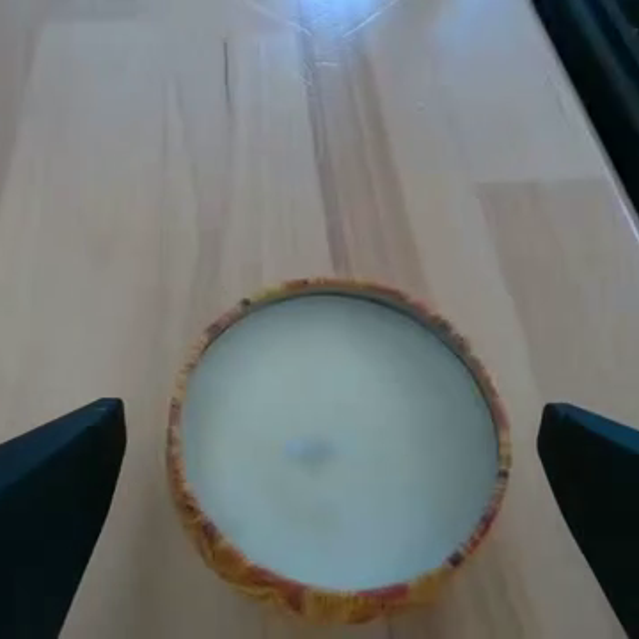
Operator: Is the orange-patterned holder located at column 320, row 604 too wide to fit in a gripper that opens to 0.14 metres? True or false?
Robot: False
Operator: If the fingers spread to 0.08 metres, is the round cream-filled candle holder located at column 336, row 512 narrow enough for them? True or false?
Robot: True
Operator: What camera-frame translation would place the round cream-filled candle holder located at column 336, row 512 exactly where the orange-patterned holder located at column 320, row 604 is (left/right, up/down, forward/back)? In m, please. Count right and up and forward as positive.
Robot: (-0.003, -0.012, -0.006)
